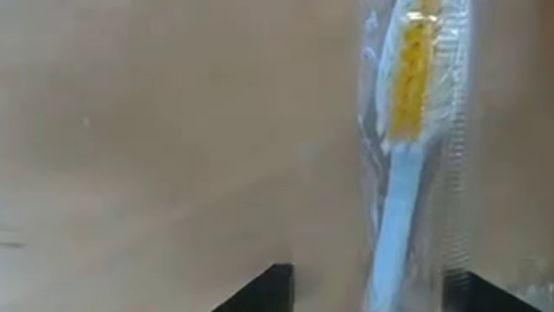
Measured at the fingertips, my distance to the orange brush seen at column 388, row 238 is 0.014 m.
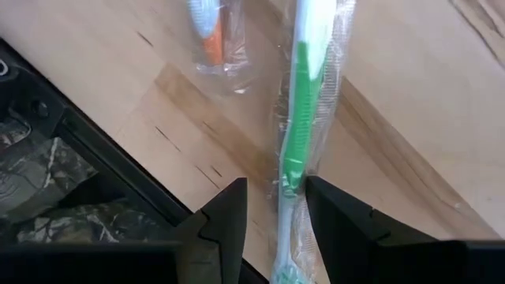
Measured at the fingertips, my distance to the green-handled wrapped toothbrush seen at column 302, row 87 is 0.044 m.
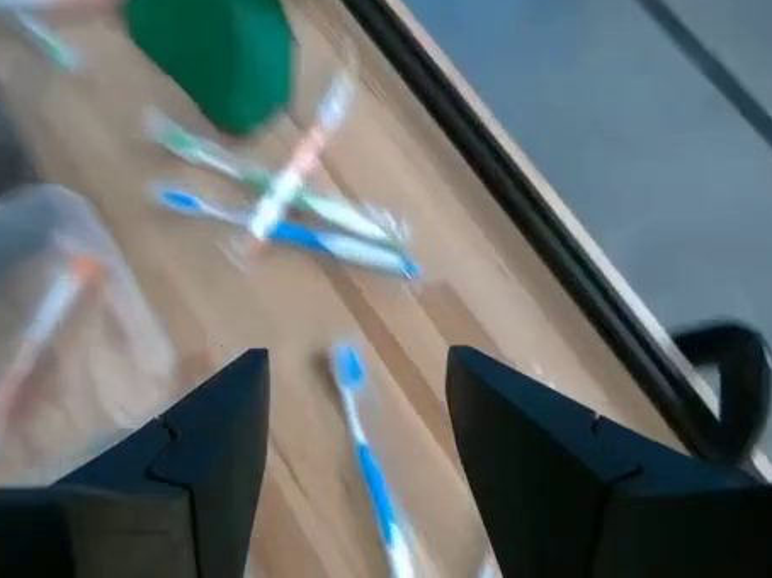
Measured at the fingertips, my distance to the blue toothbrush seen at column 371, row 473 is 0.255 m.
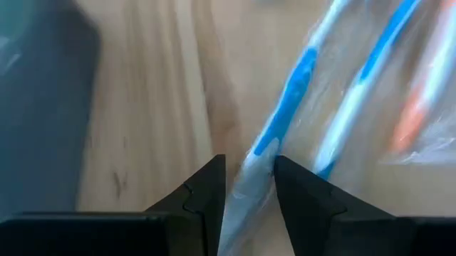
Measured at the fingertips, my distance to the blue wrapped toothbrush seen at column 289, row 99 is 0.042 m.
